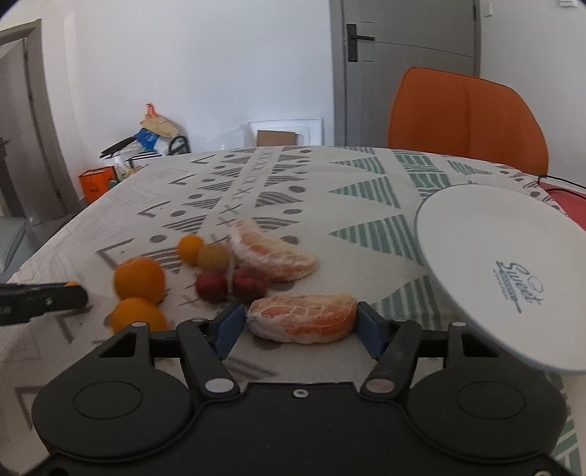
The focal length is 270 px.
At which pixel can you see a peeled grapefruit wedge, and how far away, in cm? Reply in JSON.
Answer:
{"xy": [302, 318], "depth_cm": 14.1}

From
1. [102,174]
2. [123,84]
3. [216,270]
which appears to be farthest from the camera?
[102,174]

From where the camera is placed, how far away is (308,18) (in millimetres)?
1148

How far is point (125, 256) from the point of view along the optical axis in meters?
0.223

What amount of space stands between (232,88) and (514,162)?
1541 mm

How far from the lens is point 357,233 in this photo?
9.06 inches

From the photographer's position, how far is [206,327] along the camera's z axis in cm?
9.7

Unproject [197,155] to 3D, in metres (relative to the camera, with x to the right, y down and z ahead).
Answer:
(-0.188, -0.157, 0.455)

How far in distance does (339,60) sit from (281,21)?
0.416 metres

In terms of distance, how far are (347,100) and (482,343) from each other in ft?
5.232

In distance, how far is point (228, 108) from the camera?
1.541 m

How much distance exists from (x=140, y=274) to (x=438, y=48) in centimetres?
170.5

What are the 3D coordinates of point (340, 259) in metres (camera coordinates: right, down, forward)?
(0.030, 0.013, 0.206)

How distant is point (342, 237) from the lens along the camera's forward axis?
0.226m

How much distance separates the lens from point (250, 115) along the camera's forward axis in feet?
5.092

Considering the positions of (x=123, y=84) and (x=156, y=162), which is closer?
(x=156, y=162)

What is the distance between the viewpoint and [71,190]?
1.901 m

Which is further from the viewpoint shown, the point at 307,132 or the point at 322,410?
the point at 307,132

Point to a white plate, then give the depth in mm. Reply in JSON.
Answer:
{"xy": [491, 256], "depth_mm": 190}
